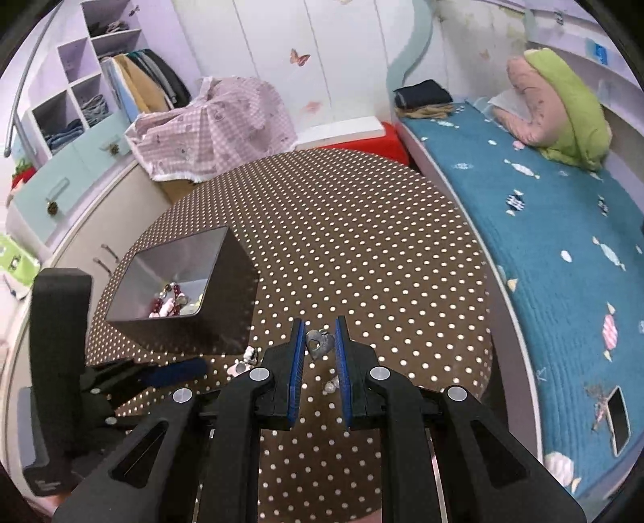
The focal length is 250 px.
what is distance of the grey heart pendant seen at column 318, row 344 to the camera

12.7 centimetres

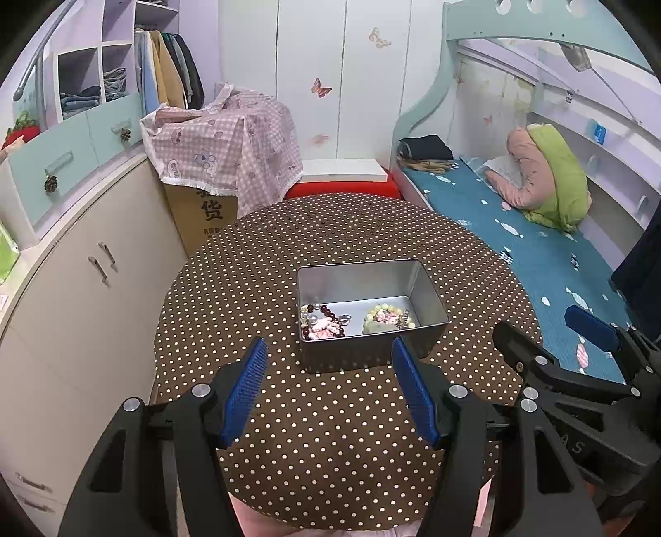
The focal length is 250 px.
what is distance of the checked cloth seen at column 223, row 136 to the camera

77.3 centimetres

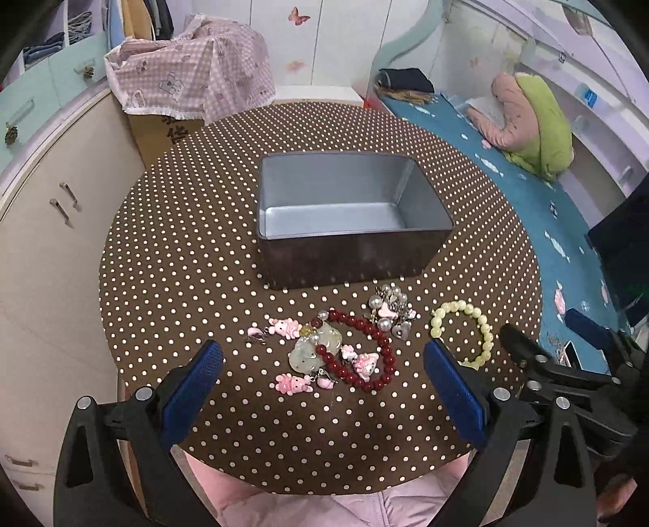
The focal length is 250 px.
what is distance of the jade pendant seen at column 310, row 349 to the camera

17.5 centimetres

